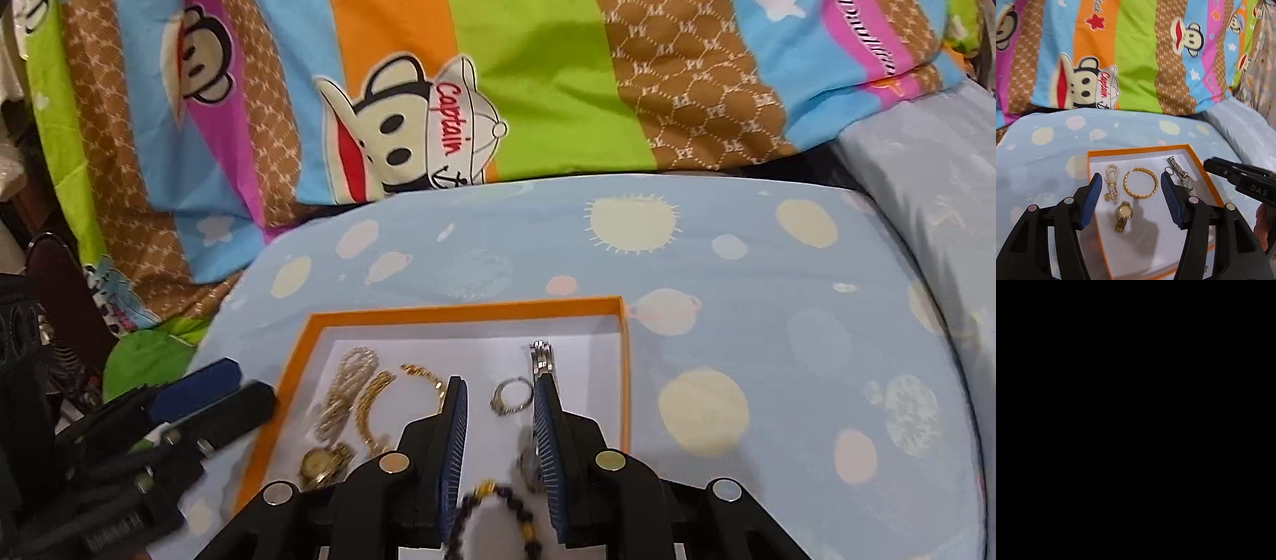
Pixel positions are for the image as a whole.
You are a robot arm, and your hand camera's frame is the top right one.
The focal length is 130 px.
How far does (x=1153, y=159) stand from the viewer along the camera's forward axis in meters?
0.26

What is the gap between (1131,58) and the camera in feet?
1.18

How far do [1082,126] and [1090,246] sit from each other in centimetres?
23.4

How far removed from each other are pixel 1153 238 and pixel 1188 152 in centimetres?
18.7

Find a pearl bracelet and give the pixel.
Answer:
(1112, 183)

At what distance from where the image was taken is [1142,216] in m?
0.17

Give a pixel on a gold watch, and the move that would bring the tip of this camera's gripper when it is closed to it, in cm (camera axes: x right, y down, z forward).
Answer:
(1123, 212), offset (-1.0, 6.4, 3.1)

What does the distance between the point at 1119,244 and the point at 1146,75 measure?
446mm

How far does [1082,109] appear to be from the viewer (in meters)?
0.32

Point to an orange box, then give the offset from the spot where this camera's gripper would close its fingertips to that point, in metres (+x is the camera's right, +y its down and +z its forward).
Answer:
(1130, 150), offset (-0.003, -0.018, 0.098)

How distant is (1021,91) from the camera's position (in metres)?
0.26

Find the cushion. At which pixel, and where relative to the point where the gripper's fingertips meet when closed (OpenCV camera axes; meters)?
(1044, 151), offset (-0.163, -0.014, 0.073)

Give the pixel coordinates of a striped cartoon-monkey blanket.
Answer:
[1130, 53]

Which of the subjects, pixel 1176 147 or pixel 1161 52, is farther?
pixel 1161 52

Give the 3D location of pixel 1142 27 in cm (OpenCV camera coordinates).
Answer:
(2.8, -39.4, 33.9)

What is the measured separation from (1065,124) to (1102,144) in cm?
10.1

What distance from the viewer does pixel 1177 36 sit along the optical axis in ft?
1.31

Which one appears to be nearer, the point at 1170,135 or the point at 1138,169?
the point at 1138,169

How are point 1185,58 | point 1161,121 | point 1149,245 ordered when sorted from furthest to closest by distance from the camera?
point 1185,58 > point 1161,121 > point 1149,245

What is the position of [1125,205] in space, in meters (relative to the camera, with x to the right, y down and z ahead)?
(-0.013, 0.093, 0.170)

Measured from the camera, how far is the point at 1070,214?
0.06m

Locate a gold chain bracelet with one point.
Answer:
(1154, 178)

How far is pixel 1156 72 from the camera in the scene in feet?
1.32
